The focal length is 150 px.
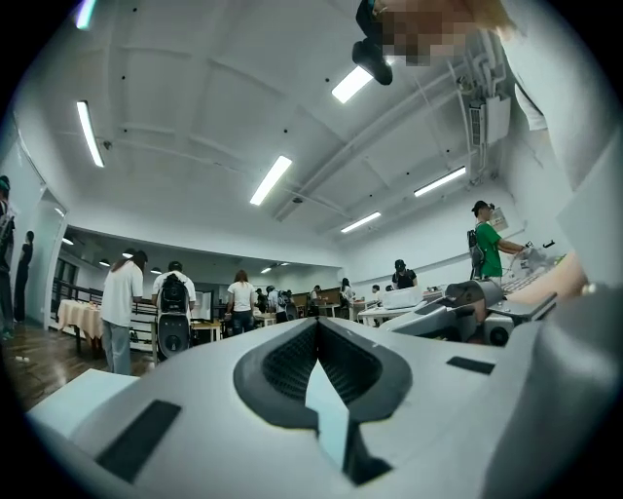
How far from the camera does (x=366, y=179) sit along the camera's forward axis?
3.386 meters

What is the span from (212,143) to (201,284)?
17.489ft

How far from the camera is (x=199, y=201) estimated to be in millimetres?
2903

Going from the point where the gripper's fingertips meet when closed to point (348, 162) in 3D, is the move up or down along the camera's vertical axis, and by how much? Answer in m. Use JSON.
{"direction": "up", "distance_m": 1.730}

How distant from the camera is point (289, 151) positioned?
2535 millimetres

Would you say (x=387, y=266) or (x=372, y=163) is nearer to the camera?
(x=372, y=163)

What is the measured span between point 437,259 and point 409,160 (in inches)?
113.58

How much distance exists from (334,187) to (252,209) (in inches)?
89.64

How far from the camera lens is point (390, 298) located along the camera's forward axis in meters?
2.031

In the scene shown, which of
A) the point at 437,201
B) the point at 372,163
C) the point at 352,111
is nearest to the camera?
the point at 352,111

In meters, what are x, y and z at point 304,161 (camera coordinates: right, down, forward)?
(-0.203, -1.771, 2.784)

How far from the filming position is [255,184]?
3.163m

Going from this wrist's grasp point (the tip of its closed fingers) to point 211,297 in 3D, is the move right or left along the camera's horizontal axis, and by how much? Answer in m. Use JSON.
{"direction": "left", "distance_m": 1.409}

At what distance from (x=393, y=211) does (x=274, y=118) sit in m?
4.262

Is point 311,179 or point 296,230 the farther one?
point 296,230

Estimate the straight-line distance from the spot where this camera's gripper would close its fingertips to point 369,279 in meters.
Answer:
5.373

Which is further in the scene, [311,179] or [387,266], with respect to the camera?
[387,266]

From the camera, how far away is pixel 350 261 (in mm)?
5608

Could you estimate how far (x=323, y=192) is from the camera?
369.1cm

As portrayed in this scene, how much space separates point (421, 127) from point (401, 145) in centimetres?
55.3

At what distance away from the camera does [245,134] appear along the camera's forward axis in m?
2.067

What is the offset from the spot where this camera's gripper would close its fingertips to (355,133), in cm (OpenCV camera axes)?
(75.2, -213.5, 213.0)

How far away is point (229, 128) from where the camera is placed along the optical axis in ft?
6.232

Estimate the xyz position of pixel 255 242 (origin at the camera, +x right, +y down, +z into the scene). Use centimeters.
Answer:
(-152.2, -12.9, 367.9)

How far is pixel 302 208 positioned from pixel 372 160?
2198 millimetres

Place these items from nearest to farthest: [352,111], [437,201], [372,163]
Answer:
[352,111]
[372,163]
[437,201]

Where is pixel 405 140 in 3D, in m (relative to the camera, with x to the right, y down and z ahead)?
(1.847, -2.153, 2.313)
